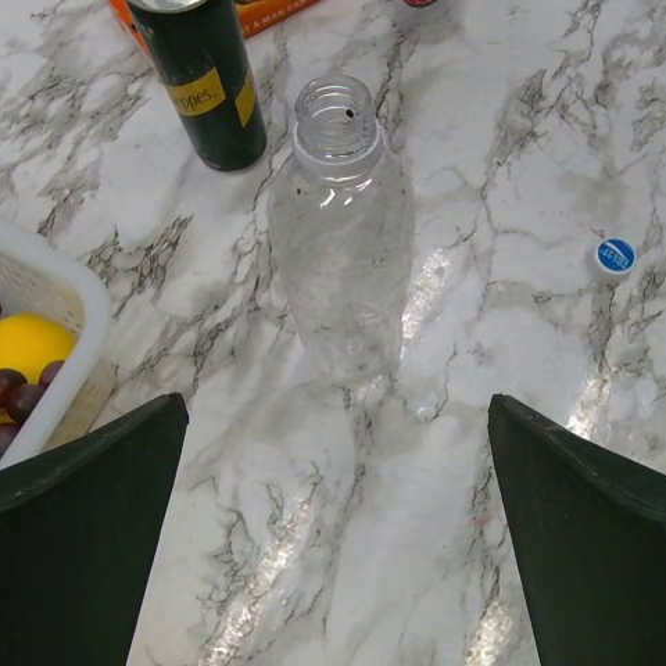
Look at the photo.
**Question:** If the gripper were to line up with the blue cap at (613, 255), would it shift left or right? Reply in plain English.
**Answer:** The blue cap at (613, 255)? right.

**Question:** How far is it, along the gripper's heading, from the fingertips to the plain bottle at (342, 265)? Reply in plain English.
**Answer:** 84mm more.

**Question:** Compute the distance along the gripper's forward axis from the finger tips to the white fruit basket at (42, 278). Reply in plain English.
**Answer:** That'd be 128mm.

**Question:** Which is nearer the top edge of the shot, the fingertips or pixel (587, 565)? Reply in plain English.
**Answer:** The fingertips are closer to the top edge than pixel (587, 565).

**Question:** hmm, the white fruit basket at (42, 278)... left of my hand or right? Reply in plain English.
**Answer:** That's left.

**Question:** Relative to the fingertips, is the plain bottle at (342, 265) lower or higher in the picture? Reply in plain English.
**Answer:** In the picture, the plain bottle at (342, 265) appears higher than the fingertips.

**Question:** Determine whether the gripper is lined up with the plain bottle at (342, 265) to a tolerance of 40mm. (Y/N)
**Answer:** Y

